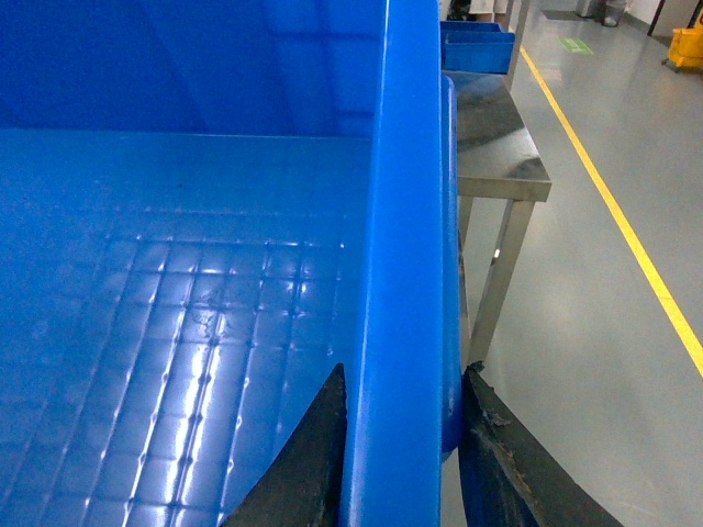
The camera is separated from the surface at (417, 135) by 9.6 centimeters.
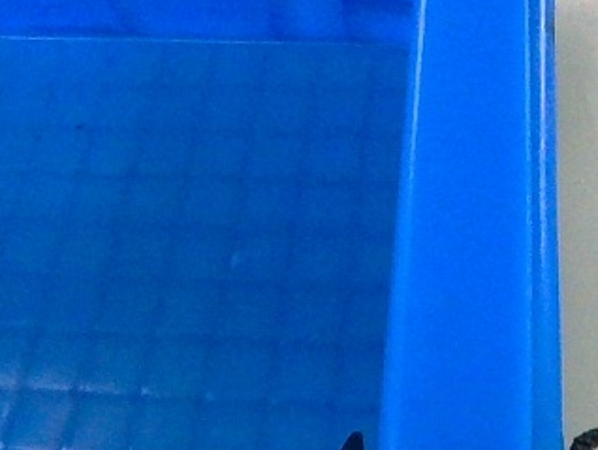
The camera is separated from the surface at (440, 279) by 8.1 centimeters.
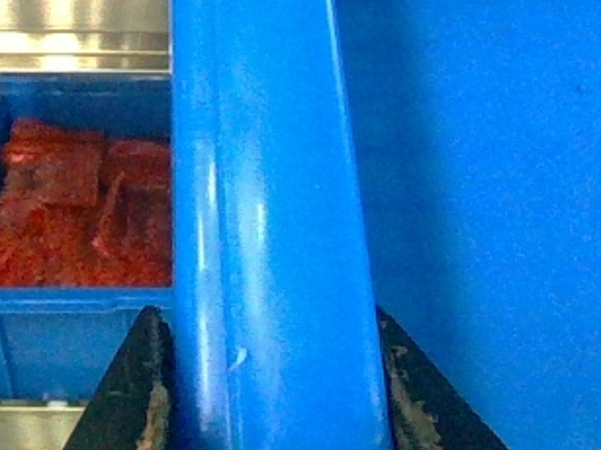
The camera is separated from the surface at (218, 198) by 8.6 centimeters.
